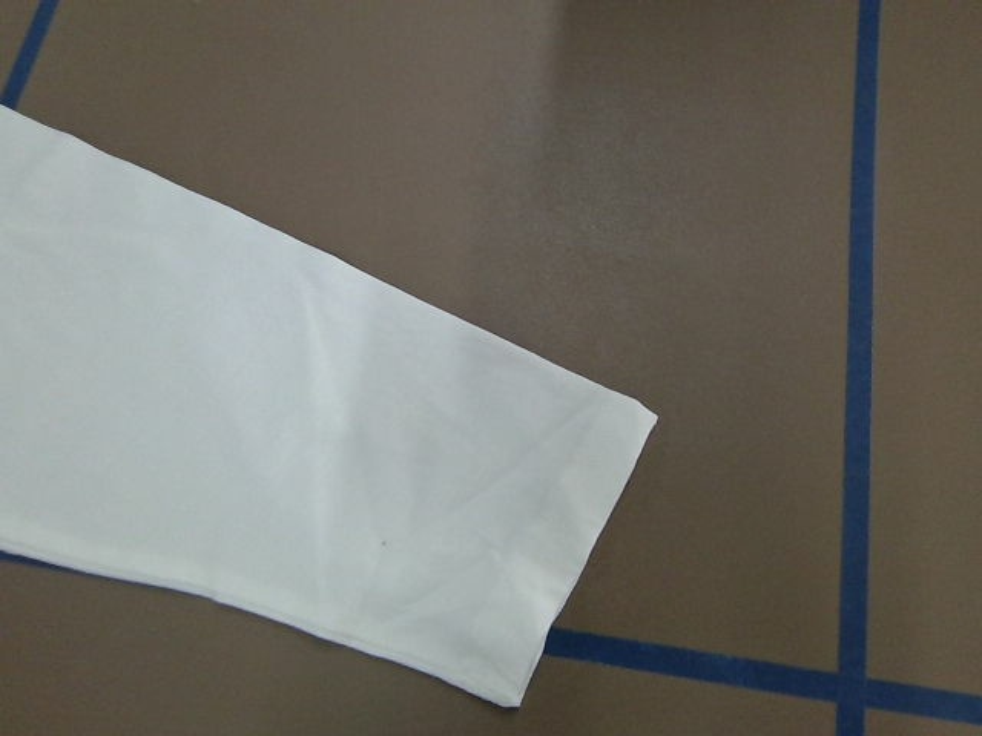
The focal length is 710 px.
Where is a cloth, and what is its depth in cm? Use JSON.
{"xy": [243, 425], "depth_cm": 28.9}
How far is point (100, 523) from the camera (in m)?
0.279
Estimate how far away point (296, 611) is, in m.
0.267
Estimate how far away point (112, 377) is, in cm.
29.6
